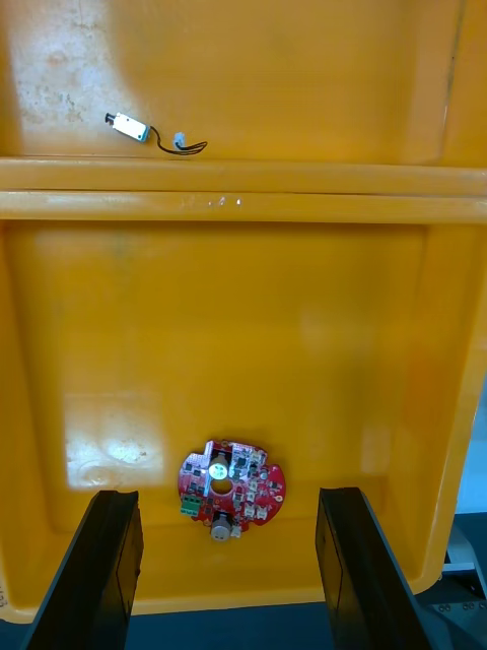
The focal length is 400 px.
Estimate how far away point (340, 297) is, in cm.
30.2
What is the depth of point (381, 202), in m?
0.22
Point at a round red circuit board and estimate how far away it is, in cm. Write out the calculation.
Pixel: (245, 477)
Endpoints: (179, 491), (284, 491)
Apparent span = 284 − 179 = 105 px
True span ≈ 9.0 cm
Depth = focal length × true span / apparent span = 400 × 9.0 / 105 = 34.3 cm
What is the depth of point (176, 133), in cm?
25.9
